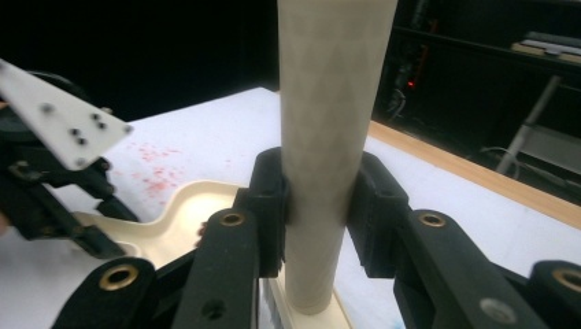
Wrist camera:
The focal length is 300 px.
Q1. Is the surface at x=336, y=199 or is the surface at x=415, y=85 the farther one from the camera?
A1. surface at x=415, y=85

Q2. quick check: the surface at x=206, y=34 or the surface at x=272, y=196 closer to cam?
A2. surface at x=272, y=196

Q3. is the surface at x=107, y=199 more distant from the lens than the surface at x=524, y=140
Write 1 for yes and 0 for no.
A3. 0

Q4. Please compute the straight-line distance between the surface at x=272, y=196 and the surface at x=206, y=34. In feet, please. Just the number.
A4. 4.5

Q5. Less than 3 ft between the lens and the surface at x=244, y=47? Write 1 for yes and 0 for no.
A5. 0

